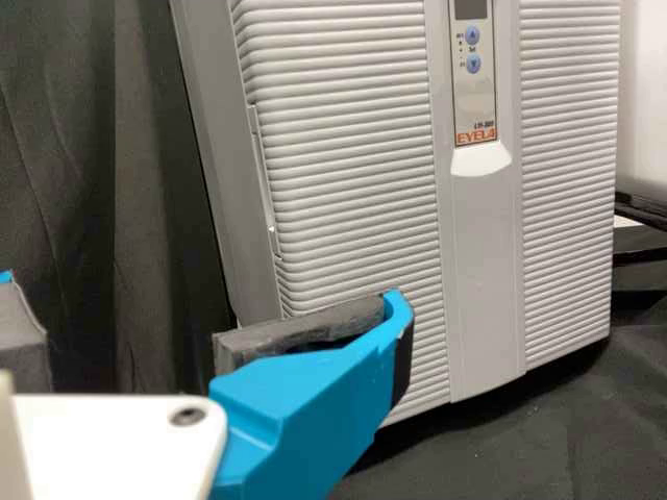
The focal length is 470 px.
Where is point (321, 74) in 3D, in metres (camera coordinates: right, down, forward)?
(-0.005, -0.104, 0.286)

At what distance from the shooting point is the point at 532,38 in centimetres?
33.2

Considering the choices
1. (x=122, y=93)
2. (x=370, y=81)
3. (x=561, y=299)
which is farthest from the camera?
(x=122, y=93)

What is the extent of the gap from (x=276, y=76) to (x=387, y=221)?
0.381ft

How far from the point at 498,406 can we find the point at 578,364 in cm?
9.1

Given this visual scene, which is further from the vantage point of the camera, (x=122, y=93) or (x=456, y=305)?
(x=122, y=93)

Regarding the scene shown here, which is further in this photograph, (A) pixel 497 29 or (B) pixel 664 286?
(B) pixel 664 286

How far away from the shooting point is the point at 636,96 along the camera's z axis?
390 millimetres

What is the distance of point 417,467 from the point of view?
342mm

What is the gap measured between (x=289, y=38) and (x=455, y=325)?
229mm

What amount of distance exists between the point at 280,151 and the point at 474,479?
261 mm

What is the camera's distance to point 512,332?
0.37m

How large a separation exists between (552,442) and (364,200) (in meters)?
0.23

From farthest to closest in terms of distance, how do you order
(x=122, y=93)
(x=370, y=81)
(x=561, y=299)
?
(x=122, y=93) → (x=561, y=299) → (x=370, y=81)

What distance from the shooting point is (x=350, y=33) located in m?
0.29

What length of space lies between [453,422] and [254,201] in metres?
0.23

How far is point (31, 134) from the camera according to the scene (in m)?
0.45

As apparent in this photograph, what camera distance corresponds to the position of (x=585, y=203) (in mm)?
377

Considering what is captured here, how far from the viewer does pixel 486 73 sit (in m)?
0.33

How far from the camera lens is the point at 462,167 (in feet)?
1.08

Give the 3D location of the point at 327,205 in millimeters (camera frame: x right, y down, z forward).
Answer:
(-1, -26, 303)

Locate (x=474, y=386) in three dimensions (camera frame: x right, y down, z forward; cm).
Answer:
(11.3, 11.0, 36.8)
